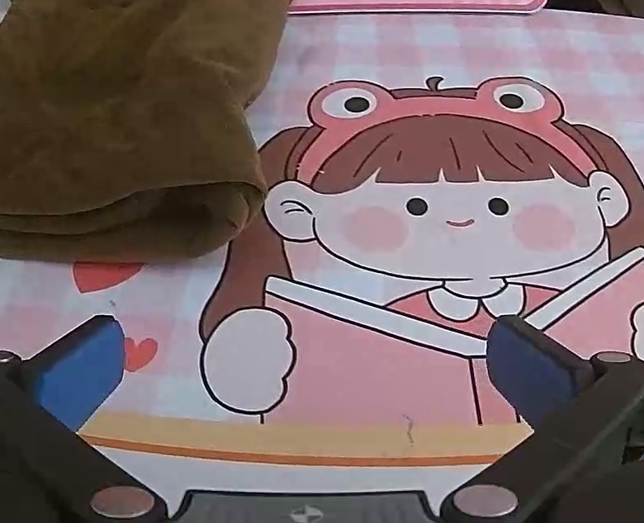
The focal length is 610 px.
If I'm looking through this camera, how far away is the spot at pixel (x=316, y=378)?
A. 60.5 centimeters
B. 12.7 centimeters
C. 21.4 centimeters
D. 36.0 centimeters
C. 21.4 centimeters
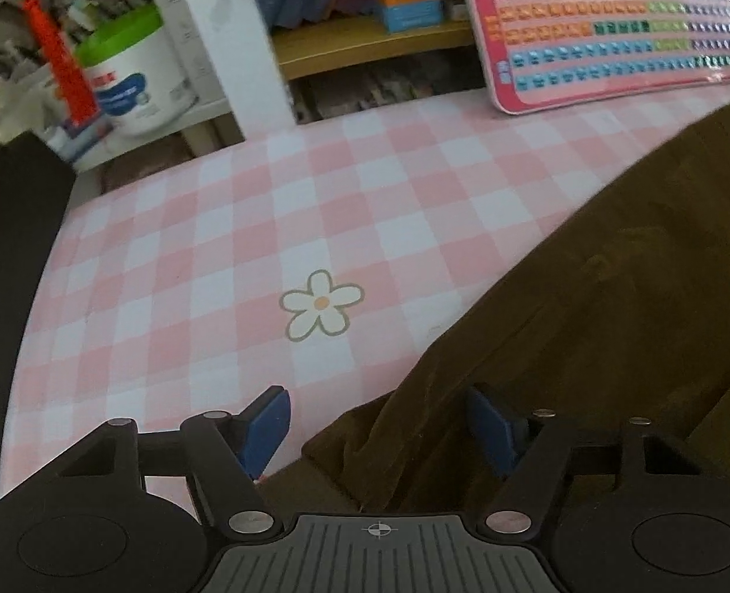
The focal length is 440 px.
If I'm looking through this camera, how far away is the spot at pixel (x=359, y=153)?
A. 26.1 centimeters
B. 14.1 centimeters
A. 26.1 centimeters
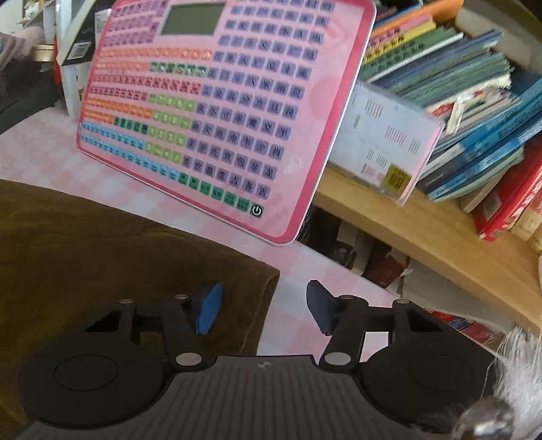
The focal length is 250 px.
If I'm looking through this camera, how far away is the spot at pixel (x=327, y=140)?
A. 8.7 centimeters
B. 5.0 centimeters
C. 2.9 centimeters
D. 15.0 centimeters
D. 15.0 centimeters
